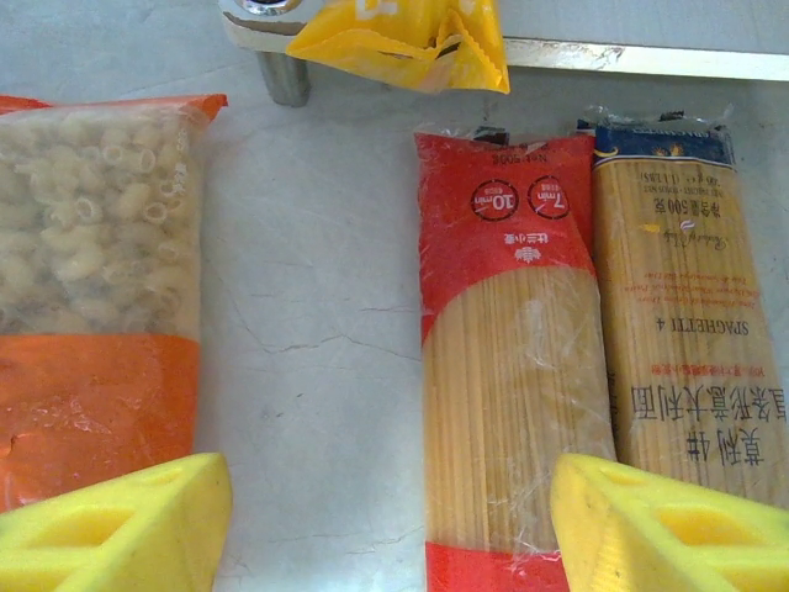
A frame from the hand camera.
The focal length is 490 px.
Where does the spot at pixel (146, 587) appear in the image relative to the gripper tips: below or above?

below

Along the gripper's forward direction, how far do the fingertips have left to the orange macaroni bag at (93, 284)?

0.102 meters

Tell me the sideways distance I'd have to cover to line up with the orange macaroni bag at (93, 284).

left 0.115 meters

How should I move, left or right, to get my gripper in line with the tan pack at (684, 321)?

right

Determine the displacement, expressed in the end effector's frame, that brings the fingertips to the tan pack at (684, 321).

right 0.130 meters, down 0.029 meters and forward 0.116 meters

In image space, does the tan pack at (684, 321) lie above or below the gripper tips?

above

